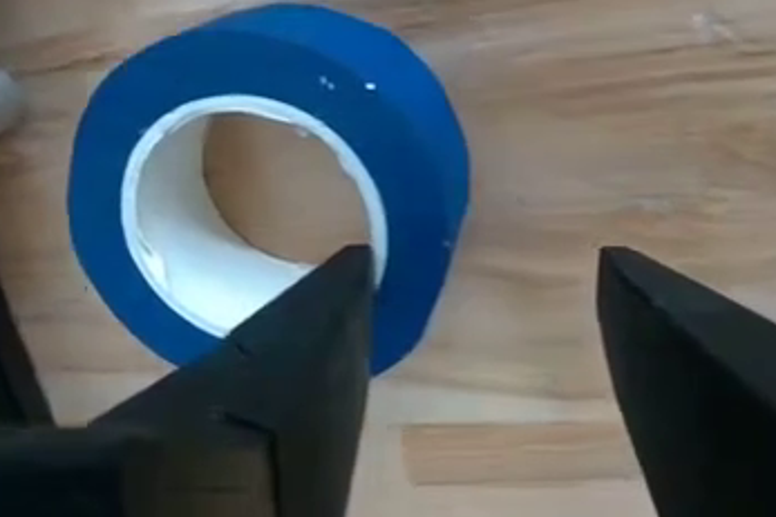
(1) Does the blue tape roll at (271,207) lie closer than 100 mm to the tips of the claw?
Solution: Yes
